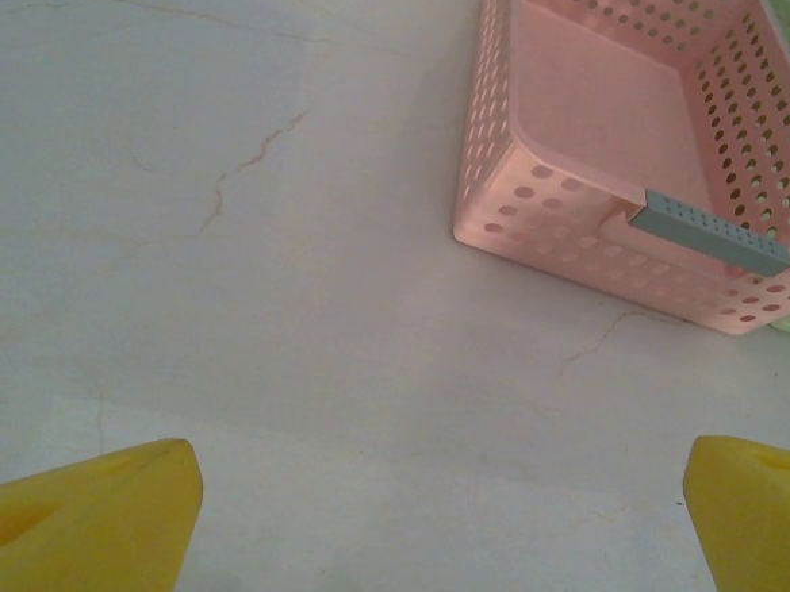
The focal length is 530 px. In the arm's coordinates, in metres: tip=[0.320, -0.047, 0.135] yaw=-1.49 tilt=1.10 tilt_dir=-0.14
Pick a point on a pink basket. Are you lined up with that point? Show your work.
Pink basket: at (651, 162)
Where the gripper would land if lowered vertically: (313, 547)
Offset right in the image ≈ 0.207 m
Offset up in the image ≈ 0.251 m
Image right, in the arm's axes = (cos(yaw), sin(yaw)) = (cos(-1.49), sin(-1.49)) = (0.081, -0.997)
Image up, in the arm's axes = (-sin(yaw), cos(yaw)) = (0.997, 0.081)
Move = offset right * image right + offset up * image up = 0.207 * (0.081, -0.997) + 0.251 * (0.997, 0.081) = (0.267, -0.186) m
Goal = tip + move = (0.320, -0.047) + (0.267, -0.186) = (0.587, -0.233) m
Length of the move = sqrt(0.267^2 + (-0.186)^2) = 0.325 m
Lined up (within 0.02 m)? 0.325 >= 0.02, so no
